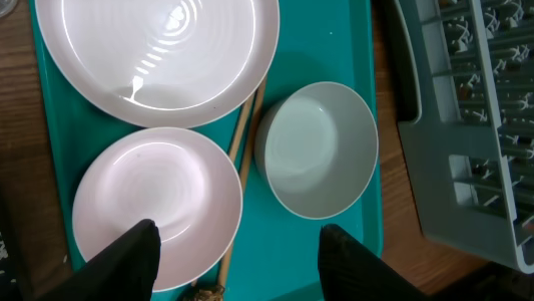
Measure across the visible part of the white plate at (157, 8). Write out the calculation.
Physical size ≈ 18.0 cm
Edges: (42, 33), (278, 33)
Size in pixels = 278 - 42 = 236 px
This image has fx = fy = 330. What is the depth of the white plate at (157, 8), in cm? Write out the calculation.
Depth = focal length × physical size / size in pixels = 330 × 18.0 / 236 = 25.2 cm
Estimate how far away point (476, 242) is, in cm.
34.7
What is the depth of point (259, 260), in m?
0.32
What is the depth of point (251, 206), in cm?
31.1
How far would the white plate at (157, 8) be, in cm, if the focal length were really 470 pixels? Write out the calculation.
Depth = focal length × physical size / size in pixels = 470 × 18.0 / 236 = 35.8 cm
